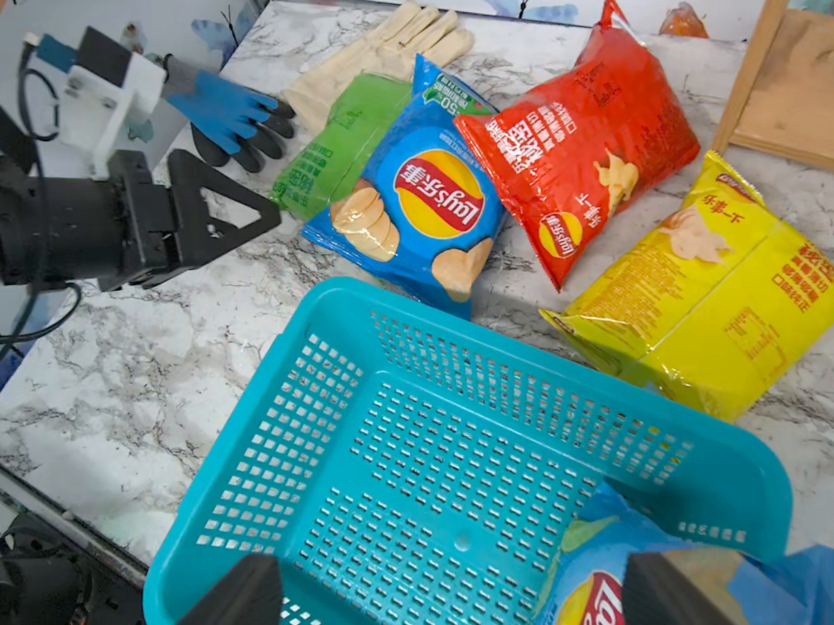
<question>If this photo were flipped top to bottom, which half would the yellow bag near (710, 307) appear in, right or left?</question>
<answer>right</answer>
<question>Which side of the image, right or left, is farther from the yellow bag near (710, 307)?</question>
<answer>left</answer>
